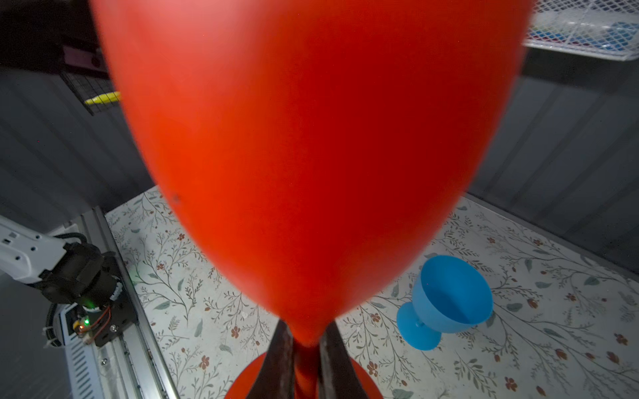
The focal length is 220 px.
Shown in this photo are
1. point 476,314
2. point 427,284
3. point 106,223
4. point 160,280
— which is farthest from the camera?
point 106,223

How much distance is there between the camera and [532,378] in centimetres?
34.9

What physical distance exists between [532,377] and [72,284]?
77.4 centimetres

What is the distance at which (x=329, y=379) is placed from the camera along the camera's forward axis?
0.061 metres

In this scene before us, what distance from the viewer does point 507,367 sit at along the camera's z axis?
35.9 centimetres

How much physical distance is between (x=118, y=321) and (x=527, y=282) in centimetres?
80.7

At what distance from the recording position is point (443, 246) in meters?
0.502

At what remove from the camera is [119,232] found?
23.37 inches

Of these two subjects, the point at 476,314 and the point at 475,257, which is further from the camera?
the point at 475,257

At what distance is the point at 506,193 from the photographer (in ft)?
1.804

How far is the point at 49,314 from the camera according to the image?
17.43 inches

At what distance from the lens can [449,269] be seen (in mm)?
321

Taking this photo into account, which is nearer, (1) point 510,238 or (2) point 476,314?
(2) point 476,314

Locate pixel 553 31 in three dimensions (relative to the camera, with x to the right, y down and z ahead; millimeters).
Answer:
(331, -208, 302)

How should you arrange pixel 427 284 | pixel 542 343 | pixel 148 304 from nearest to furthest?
pixel 427 284, pixel 542 343, pixel 148 304

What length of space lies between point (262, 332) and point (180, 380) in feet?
0.481

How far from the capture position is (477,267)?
465mm

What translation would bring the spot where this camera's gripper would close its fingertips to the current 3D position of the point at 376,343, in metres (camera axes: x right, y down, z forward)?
(0.117, 0.193, 0.299)

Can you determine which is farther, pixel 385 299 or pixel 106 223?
pixel 106 223

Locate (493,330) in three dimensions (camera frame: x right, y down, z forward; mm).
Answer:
(323, 221, 392)

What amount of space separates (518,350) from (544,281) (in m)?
0.157

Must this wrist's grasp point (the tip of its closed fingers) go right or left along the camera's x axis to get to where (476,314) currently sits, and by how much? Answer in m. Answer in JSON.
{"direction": "right", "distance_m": 0.216}

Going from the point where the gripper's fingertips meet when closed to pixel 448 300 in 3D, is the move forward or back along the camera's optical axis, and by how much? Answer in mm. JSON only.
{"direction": "forward", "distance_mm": 247}

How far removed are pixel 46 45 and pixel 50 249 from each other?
417 millimetres

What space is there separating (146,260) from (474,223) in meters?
0.789

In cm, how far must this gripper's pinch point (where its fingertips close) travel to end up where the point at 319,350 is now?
1.9

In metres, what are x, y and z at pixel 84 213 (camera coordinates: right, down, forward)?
(-0.654, 0.047, 0.649)
